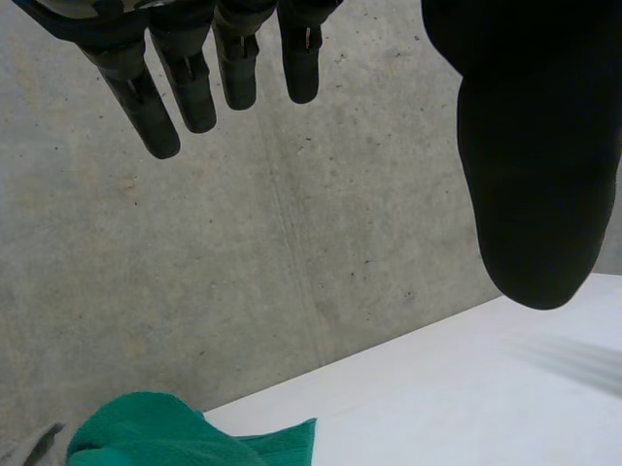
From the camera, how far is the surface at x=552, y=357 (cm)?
54
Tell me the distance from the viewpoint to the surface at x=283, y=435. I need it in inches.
20
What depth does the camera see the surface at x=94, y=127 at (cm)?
61
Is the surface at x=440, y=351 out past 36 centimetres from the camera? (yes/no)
yes
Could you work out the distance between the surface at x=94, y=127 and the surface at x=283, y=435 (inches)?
22
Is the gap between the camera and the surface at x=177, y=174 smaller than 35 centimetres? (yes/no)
no
